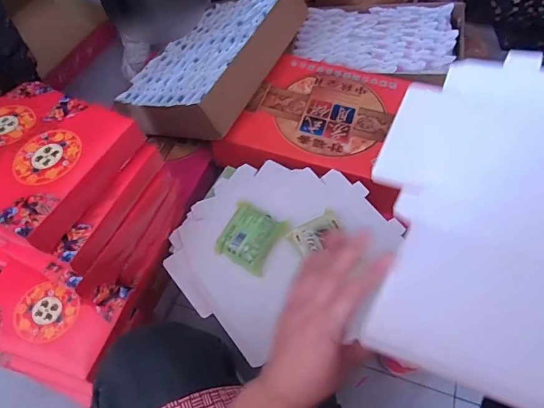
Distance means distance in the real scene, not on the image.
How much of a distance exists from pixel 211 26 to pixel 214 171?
396 millimetres

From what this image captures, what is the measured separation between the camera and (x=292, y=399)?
31.3cm

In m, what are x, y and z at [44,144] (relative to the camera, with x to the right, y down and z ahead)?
(-0.293, -0.077, 0.515)

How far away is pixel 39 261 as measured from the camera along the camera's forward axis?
527 millimetres

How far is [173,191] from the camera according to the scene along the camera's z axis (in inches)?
27.86

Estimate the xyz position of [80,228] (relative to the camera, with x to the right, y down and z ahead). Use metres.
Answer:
(-0.240, 0.031, 0.501)

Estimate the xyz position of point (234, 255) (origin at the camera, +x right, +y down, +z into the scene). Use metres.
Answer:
(-0.064, 0.087, 0.675)

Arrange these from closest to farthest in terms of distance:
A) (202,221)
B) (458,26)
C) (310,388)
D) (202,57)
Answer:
(310,388)
(202,221)
(202,57)
(458,26)

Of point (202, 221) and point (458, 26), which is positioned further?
point (458, 26)

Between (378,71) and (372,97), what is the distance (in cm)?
10.6

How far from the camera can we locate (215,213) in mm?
750

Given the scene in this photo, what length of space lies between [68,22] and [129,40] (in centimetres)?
39.0

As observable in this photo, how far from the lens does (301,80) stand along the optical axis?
38.80 inches

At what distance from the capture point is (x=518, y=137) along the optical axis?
1.358 feet

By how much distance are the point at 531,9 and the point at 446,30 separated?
37.8cm

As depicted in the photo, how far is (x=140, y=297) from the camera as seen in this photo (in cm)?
65.7

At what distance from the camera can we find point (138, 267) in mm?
645

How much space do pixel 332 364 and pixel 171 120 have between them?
701mm

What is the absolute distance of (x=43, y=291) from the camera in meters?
0.581

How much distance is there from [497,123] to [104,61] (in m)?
1.308

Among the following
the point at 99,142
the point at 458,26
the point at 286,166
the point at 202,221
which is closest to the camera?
the point at 99,142

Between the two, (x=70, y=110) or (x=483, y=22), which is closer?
(x=70, y=110)

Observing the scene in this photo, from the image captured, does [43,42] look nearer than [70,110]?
No
